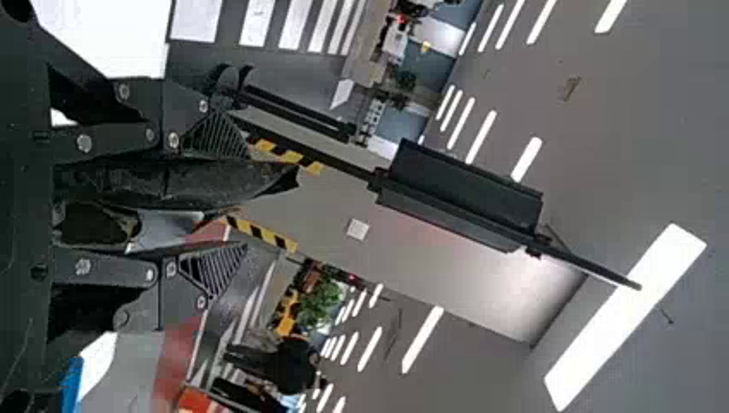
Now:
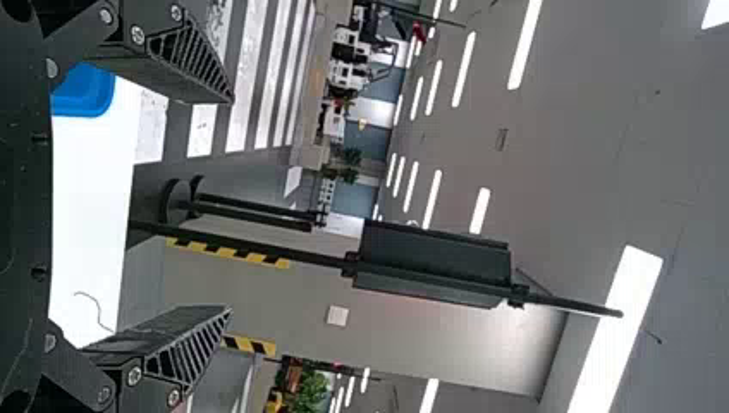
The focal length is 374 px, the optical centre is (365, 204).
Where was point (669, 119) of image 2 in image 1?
out of view
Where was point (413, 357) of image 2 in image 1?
[422, 282]
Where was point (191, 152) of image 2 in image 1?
[244, 39]
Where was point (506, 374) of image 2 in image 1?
[508, 318]
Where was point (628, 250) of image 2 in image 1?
[671, 228]
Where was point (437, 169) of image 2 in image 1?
[492, 110]
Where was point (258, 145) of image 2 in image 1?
[312, 48]
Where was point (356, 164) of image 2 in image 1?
[410, 90]
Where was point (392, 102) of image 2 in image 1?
[463, 29]
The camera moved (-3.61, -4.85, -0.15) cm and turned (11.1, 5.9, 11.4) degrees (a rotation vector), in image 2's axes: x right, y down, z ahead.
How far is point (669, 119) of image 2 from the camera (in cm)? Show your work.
Same point in image 1: out of view, so can't triangulate
Depth ≈ 196.5 cm
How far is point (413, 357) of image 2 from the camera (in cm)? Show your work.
Same point in image 1: (422, 282)
Lens distortion: small
Corrected for the turn = (422, 282) rotated by (-11.1, -5.9, -11.4) degrees = (408, 350)
Parallax in y = 350 - 357 = -7 px, too small to triangulate
Depth ≈ 241.7 cm
